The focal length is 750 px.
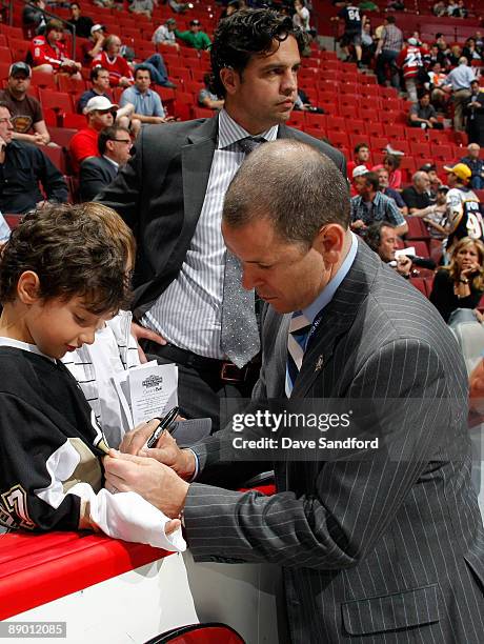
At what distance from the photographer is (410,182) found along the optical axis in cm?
1046

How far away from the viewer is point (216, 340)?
6.34 feet

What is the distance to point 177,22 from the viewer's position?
12.5 m

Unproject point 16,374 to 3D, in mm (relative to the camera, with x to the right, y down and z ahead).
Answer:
(-364, 84, 1210)

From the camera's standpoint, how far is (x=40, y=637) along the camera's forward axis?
38.4 inches

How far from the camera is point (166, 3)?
44.1 ft

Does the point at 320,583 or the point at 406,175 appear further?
the point at 406,175

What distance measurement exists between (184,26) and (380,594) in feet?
41.5

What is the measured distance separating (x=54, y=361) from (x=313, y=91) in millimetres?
11433

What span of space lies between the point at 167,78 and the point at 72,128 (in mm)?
3117

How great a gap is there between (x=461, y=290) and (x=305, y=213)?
12.6ft

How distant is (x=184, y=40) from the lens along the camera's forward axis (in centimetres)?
1171

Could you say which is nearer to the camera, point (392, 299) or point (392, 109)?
point (392, 299)

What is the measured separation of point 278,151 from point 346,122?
33.8 feet

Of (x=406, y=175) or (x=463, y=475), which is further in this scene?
(x=406, y=175)

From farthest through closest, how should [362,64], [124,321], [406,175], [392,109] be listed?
[362,64] → [392,109] → [406,175] → [124,321]

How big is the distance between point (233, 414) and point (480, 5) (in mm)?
20016

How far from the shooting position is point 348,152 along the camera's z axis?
10156 millimetres

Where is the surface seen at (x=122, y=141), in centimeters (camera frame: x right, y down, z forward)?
(-82, -123, 513)

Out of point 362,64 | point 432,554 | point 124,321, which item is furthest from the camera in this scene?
point 362,64

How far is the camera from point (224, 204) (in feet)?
4.09

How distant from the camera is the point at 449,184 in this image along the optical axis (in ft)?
28.9

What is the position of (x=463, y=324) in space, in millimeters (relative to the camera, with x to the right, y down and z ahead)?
(775, 9, 2625)
